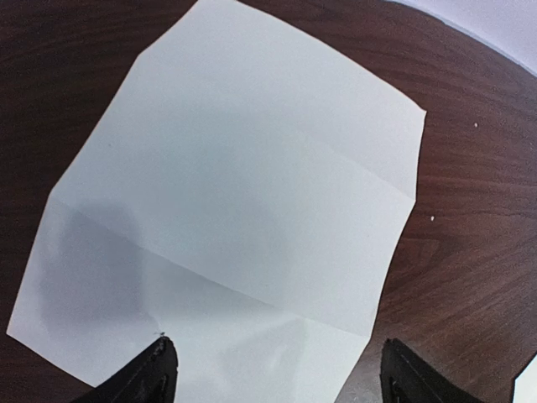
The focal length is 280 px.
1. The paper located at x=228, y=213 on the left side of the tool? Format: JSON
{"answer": true}
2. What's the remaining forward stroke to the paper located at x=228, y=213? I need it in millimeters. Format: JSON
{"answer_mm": 64}
